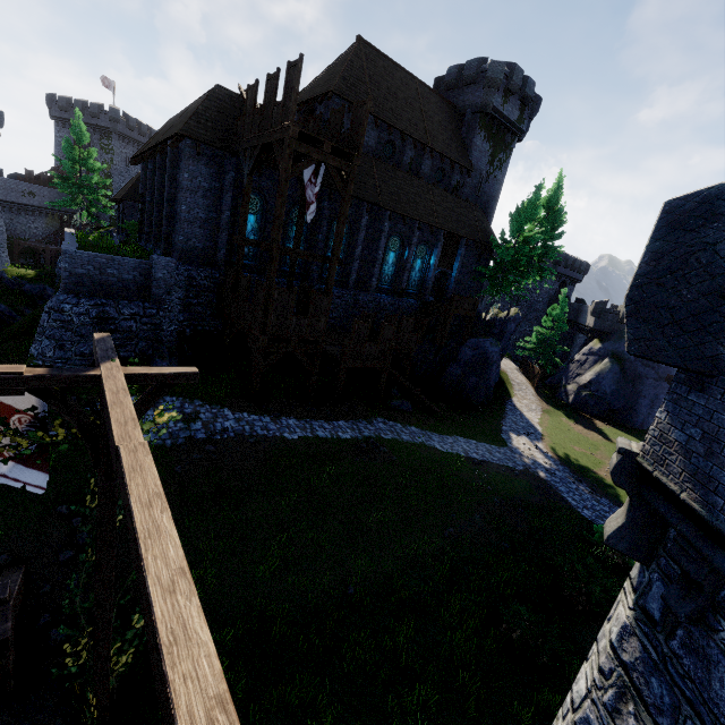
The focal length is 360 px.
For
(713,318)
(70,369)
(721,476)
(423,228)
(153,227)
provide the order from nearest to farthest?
(721,476) < (713,318) < (70,369) < (153,227) < (423,228)

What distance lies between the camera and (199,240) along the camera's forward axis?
19203mm

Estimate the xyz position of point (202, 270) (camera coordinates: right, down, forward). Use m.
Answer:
(-8.53, -4.91, 19.30)

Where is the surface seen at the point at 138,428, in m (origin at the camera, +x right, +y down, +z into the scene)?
(-2.43, 0.72, 3.94)

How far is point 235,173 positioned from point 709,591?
73.0ft

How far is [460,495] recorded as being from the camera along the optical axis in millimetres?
16797

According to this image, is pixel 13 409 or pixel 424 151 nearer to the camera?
pixel 13 409

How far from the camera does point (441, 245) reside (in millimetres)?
29422

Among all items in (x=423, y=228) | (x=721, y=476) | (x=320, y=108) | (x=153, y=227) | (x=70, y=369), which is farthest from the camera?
(x=423, y=228)

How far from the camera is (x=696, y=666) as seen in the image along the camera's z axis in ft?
12.6

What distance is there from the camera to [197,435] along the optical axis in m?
13.2

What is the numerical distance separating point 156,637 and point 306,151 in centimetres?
1544

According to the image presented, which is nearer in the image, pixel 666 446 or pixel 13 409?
pixel 666 446

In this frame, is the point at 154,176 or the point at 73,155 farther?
the point at 73,155

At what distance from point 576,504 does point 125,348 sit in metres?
24.7

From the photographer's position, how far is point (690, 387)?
4148 millimetres

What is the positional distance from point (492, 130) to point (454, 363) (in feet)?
71.2

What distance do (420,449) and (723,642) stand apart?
1551 cm

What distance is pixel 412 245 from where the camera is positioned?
2761 centimetres

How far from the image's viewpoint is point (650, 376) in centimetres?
3644

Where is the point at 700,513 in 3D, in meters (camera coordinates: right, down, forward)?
(3.39, 1.52, 3.64)

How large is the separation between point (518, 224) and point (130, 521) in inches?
1310

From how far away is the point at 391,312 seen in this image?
28328mm
